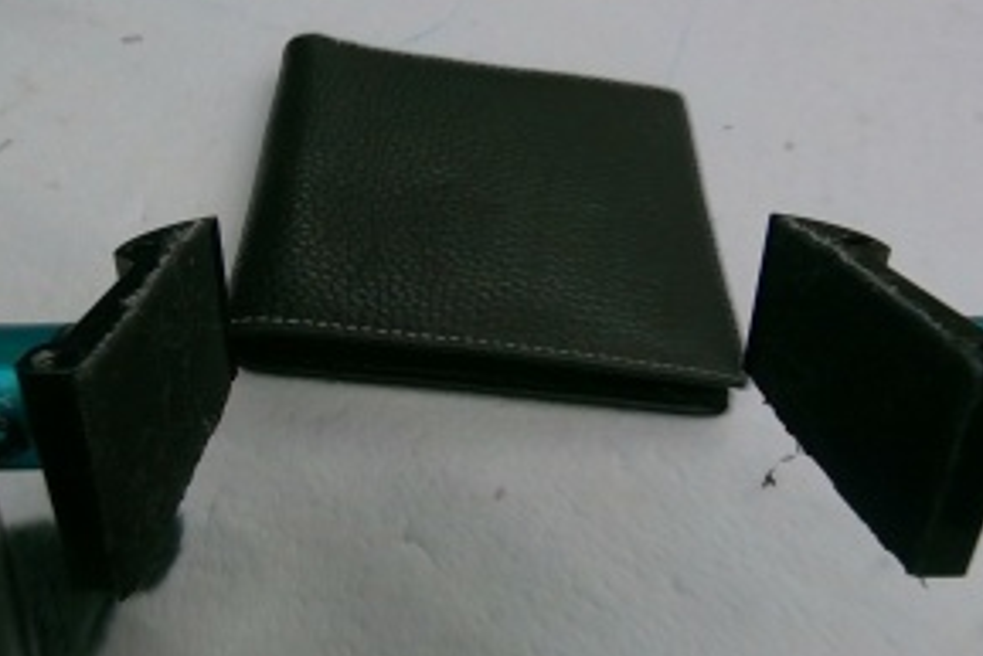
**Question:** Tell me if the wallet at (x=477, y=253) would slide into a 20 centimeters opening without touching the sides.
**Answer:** Yes

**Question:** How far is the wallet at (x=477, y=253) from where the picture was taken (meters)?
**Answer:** 0.163

